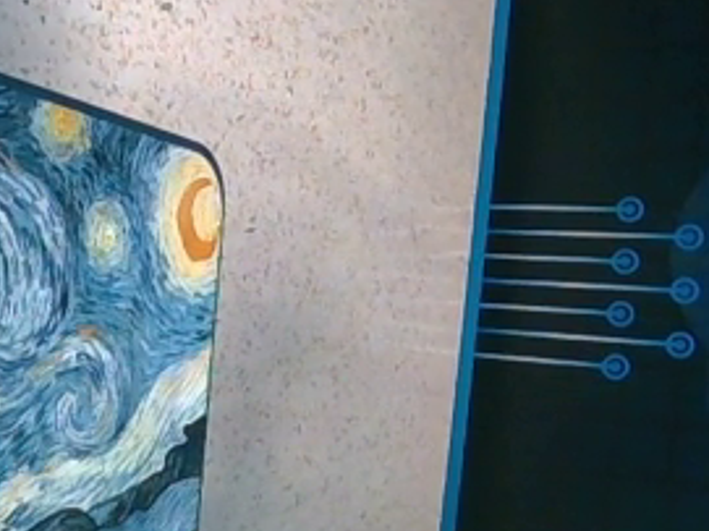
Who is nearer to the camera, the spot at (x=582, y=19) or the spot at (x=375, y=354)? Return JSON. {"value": "spot at (x=375, y=354)"}
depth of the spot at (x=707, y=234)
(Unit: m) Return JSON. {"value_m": 0.742}
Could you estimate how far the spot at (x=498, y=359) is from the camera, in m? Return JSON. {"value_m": 0.776}
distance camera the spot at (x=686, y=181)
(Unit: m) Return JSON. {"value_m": 0.754}
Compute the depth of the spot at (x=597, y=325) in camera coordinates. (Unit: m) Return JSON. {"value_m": 0.756}
